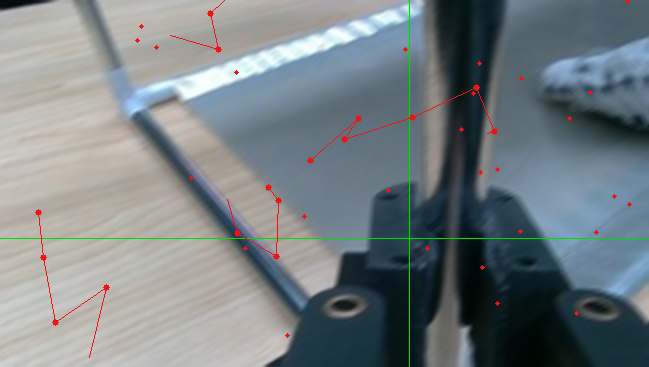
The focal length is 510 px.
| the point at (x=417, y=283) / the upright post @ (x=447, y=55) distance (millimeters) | 34 |
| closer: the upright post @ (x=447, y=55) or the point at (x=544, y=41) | upright post @ (x=447, y=55) |
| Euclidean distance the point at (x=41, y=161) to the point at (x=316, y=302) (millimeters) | 258 |
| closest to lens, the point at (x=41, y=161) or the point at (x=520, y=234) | point at (x=520, y=234) |
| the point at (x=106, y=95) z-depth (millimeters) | 338 |
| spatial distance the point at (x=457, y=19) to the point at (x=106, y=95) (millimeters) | 313 |
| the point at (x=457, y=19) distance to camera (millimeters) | 66 |
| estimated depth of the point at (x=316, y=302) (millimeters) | 73 |
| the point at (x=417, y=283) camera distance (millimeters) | 76 |
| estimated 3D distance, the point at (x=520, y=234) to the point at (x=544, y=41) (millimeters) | 312 |
